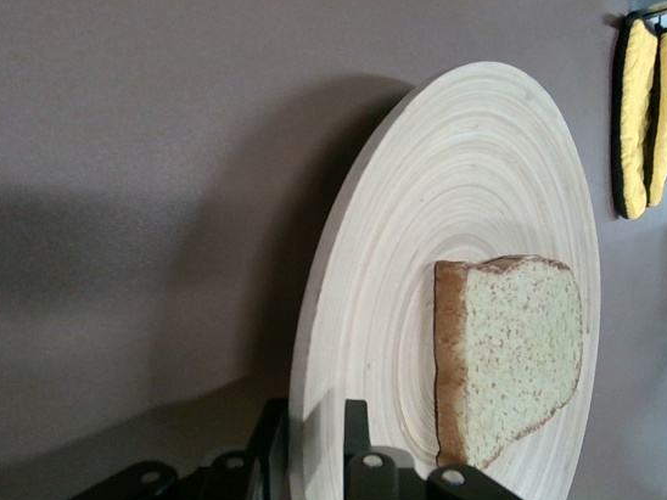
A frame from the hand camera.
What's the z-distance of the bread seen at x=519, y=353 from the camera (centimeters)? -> 27.9
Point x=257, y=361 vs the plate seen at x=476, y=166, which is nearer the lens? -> point x=257, y=361
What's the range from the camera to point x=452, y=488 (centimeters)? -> 10.5
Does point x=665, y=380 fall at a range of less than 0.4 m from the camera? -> No.
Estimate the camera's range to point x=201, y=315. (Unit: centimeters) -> 16.9
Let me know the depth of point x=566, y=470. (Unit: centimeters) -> 32.3
